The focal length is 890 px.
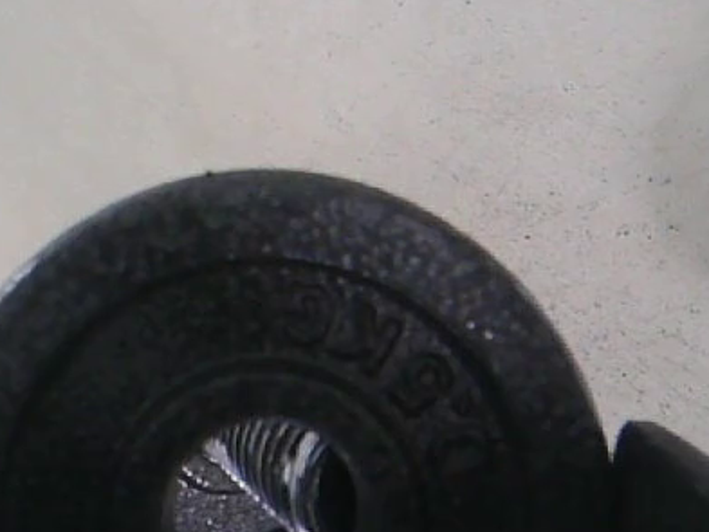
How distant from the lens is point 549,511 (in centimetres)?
10.0

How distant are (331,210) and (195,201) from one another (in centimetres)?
1.4

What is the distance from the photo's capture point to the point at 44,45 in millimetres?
561

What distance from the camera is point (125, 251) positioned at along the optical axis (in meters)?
0.091

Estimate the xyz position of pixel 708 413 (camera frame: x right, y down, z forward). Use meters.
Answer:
(0.093, 0.039, 0.247)

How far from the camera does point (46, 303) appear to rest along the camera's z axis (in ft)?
0.294

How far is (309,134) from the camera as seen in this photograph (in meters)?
0.366

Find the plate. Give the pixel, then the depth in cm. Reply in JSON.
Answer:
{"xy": [267, 303], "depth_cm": 9.4}

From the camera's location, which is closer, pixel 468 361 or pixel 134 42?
pixel 468 361

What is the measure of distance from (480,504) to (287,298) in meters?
0.031

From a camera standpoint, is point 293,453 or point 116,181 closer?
point 293,453

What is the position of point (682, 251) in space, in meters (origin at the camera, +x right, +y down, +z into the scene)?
(0.088, -0.004, 0.252)

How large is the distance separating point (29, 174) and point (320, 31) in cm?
29.8

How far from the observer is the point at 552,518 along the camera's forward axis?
10.0 cm

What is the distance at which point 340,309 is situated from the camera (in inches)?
3.73

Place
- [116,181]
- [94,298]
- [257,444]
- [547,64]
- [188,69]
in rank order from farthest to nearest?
1. [116,181]
2. [188,69]
3. [547,64]
4. [257,444]
5. [94,298]

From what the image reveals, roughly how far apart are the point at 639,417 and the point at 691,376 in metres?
0.020

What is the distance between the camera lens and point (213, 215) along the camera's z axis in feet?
0.302
